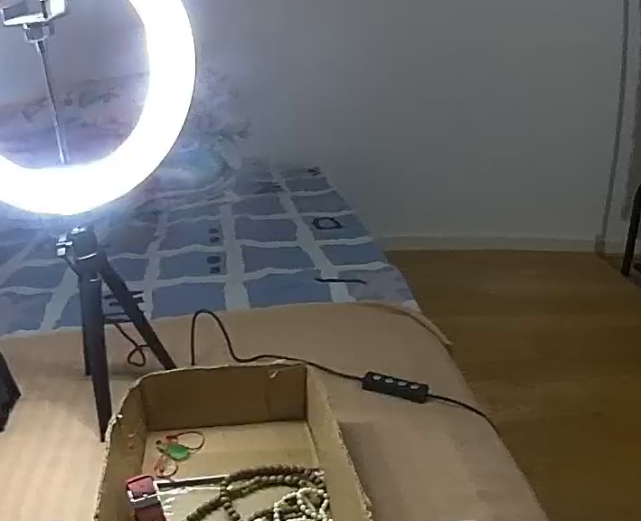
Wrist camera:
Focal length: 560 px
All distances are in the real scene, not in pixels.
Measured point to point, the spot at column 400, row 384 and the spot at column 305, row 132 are one hundred thirty centimetres apart.
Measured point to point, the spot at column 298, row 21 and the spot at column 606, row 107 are one hundred fourteen centimetres apart.
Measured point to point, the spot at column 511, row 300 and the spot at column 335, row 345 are one hundred seven centimetres apart.
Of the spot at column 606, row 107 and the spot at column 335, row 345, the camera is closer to the spot at column 335, row 345.
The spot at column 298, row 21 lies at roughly one hundred sixty-one centimetres from the camera.
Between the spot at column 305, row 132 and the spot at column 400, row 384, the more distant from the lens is the spot at column 305, row 132.
